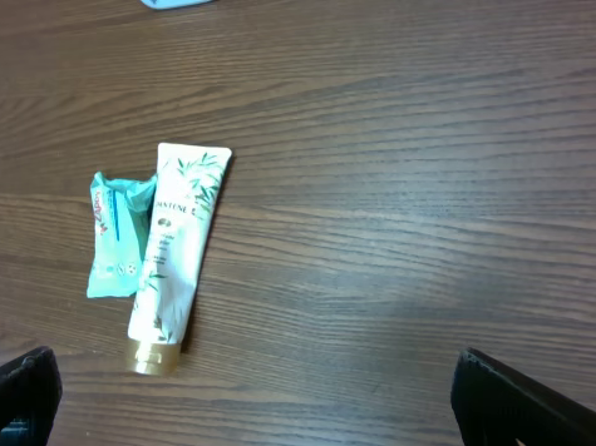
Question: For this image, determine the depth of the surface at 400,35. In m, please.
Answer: 0.37 m

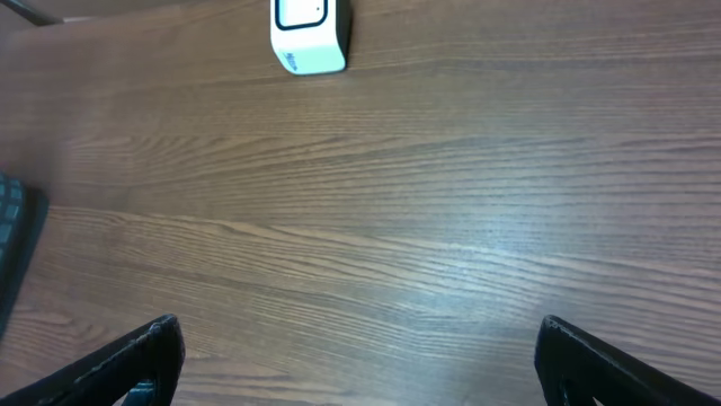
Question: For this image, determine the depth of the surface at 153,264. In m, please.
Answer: 0.51 m

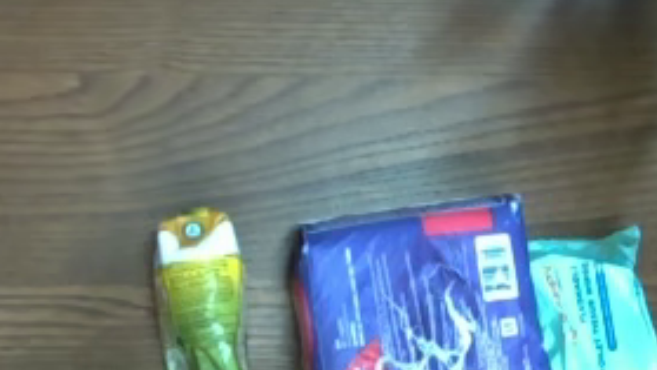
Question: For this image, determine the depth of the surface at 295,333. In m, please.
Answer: 0.43 m

